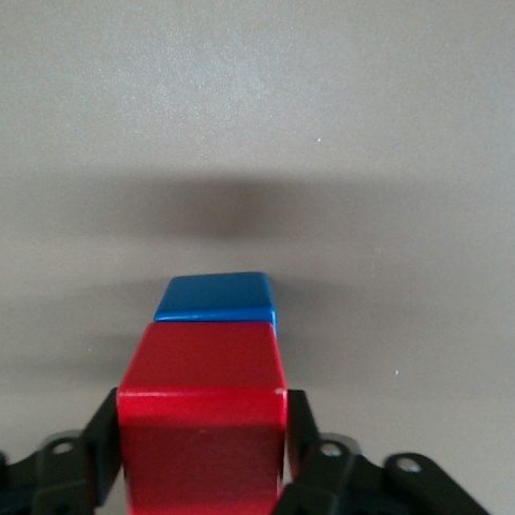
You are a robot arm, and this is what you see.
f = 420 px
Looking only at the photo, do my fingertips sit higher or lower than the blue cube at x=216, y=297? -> lower
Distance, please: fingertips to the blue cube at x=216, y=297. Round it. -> 5 cm
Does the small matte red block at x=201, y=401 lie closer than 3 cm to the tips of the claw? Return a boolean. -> false
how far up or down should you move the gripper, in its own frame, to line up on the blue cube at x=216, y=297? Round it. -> 4 cm up
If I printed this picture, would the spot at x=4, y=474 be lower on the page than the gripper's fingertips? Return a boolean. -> true
